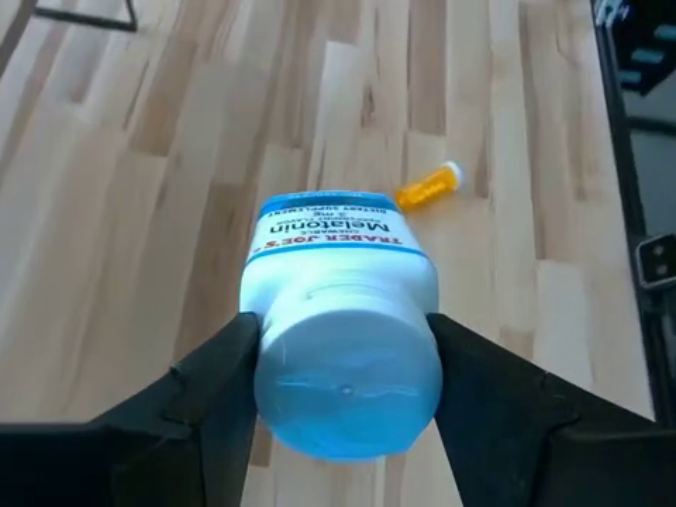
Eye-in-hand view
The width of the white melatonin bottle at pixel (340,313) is 3.4 centimeters.
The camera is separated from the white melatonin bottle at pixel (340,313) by 8.6 centimeters.
